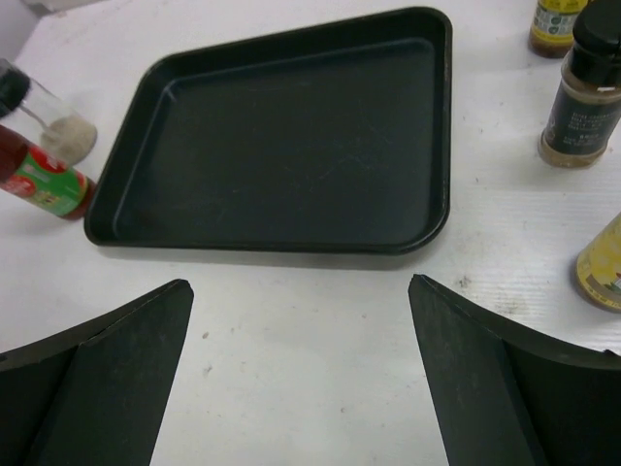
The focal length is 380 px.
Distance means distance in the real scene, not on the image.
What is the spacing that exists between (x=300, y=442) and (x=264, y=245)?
0.461 ft

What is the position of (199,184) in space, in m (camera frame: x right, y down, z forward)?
(-0.110, -0.050, 0.373)

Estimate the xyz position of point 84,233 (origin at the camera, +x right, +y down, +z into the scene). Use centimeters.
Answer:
(-24.1, -0.3, 40.2)

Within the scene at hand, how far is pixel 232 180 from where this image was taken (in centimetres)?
36.1

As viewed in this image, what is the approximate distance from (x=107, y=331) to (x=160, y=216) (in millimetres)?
303

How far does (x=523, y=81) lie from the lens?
303 mm

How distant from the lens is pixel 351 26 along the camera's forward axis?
36.3 cm

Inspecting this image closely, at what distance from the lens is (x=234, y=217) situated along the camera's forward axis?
0.342m

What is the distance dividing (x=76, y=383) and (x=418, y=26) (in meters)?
0.379

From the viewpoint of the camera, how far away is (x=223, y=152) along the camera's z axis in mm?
380

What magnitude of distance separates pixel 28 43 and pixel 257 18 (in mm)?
469

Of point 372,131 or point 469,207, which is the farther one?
point 372,131

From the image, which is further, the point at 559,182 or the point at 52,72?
the point at 52,72

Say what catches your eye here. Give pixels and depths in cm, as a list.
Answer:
- brown dark-capped jar (582, 97): 20.8 cm
- red bottle (44, 175): 36.4 cm
- tray (291, 233): 31.6 cm

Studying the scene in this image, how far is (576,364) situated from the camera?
2.39 inches

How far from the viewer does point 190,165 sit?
0.389 metres

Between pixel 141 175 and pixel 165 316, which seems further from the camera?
pixel 141 175

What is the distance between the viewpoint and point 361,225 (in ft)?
0.976
